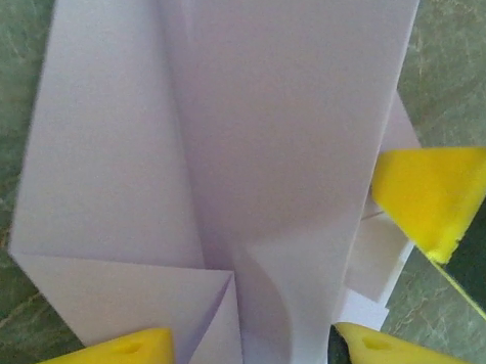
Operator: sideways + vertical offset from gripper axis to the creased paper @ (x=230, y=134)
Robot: 0.6 cm left, then 3.9 cm up
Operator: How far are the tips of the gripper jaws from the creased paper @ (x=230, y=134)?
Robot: approximately 5.4 cm
